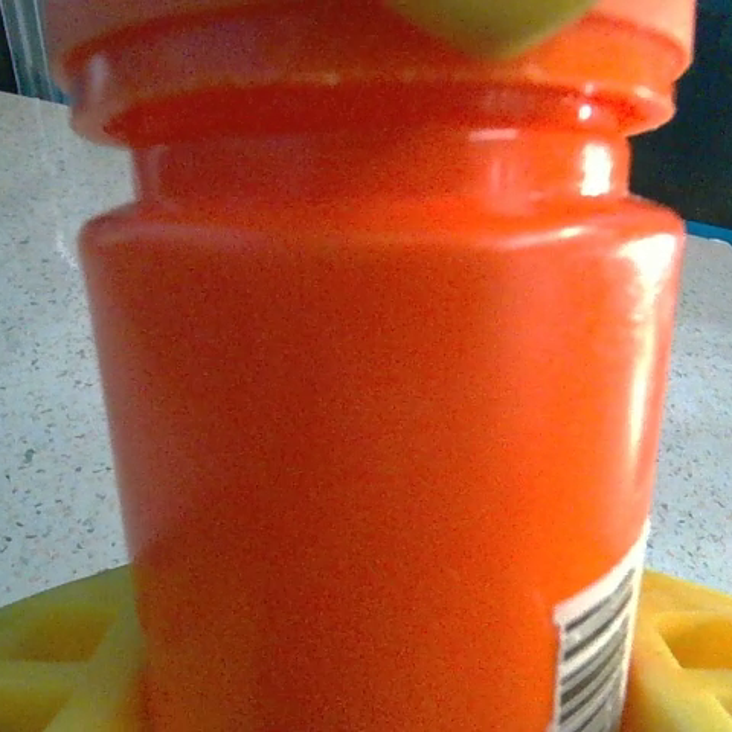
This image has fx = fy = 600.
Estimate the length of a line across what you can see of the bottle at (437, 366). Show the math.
Actual size ~ 5.0 cm
Opposite edges: (101, 366), (665, 366)
Size in pixels = 665 - 101 = 564 px
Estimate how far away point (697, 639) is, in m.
0.067
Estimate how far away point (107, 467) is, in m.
0.242
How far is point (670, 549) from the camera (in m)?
0.253
